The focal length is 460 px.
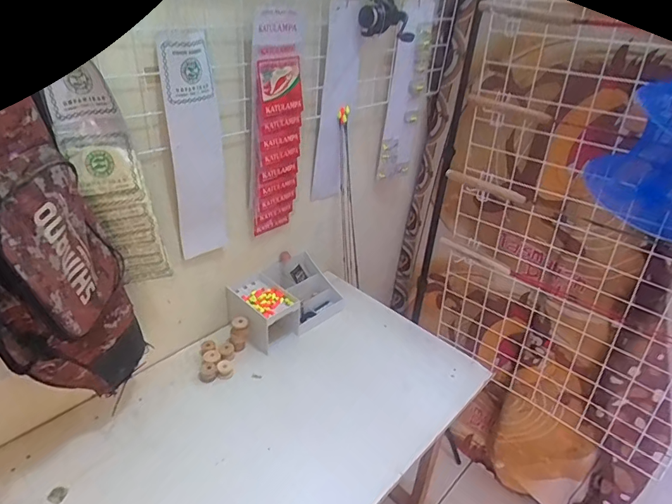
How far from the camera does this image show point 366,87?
3.349ft

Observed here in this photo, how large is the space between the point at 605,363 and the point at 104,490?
1.02 metres

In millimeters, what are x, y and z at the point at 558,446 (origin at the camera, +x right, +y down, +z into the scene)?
(622, 544, 1279)

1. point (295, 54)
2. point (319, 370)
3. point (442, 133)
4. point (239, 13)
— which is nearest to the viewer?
point (239, 13)

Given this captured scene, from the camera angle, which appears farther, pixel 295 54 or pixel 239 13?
pixel 295 54

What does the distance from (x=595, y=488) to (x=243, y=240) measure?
1183 millimetres

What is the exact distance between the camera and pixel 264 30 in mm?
763

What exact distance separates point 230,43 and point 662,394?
43.53 inches

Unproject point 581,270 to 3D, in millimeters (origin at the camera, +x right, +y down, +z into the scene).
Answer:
(549, 40, 1025)

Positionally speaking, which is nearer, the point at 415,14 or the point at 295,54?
the point at 295,54

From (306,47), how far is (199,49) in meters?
0.23

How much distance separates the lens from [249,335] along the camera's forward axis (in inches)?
37.97

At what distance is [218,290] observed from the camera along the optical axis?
38.02 inches

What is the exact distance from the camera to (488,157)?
40.48 inches

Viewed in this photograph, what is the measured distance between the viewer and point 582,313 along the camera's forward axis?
41.25 inches

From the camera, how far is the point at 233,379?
90.1cm

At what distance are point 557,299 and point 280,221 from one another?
67.4 centimetres

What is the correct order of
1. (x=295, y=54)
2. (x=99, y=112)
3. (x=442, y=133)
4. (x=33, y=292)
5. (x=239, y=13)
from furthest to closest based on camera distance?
1. (x=442, y=133)
2. (x=295, y=54)
3. (x=239, y=13)
4. (x=99, y=112)
5. (x=33, y=292)

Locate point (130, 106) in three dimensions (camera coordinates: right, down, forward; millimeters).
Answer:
(-313, -221, 695)

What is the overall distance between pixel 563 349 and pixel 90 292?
3.361 feet

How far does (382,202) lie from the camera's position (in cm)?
126.1

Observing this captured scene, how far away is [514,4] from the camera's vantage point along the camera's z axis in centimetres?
83.5
